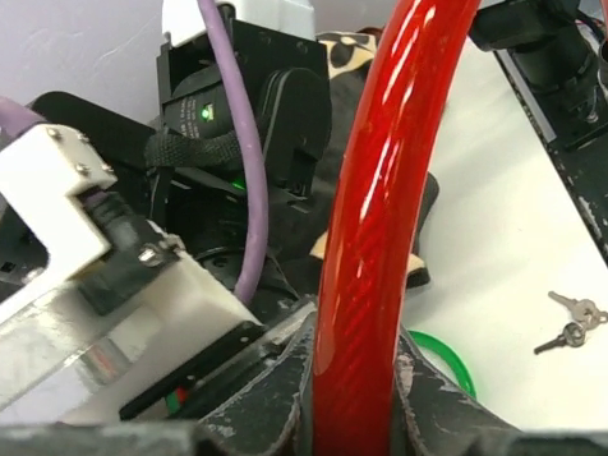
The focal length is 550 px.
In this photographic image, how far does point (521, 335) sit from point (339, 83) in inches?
12.82

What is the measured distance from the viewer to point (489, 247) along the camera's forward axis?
508mm

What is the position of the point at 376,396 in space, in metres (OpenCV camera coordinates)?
(0.012, 0.027, 0.086)

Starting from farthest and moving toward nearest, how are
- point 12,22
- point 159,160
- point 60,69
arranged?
point 60,69, point 12,22, point 159,160

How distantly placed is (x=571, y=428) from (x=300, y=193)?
30.2 centimetres

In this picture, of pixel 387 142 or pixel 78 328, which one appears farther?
pixel 78 328

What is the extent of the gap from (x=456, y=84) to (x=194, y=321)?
0.59 m

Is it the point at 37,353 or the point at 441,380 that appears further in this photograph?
the point at 37,353

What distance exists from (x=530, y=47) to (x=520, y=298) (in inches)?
9.17

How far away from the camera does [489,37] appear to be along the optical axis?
48.5 cm

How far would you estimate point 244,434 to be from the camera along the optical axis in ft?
0.24

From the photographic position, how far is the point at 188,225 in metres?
0.24

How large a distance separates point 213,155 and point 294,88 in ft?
0.15

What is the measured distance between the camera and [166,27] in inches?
10.99

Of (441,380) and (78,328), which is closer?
(441,380)

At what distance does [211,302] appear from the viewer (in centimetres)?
15.1

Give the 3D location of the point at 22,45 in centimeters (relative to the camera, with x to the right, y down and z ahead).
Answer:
(-39.5, -25.7, 83.5)

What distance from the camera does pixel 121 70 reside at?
34.21 inches

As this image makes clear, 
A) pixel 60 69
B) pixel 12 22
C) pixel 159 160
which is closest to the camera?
pixel 159 160

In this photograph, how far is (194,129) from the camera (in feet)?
0.84

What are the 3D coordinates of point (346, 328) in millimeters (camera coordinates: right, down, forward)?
(7, 16, 85)

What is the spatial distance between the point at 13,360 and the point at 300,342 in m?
0.06

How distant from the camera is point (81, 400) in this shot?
0.12 meters
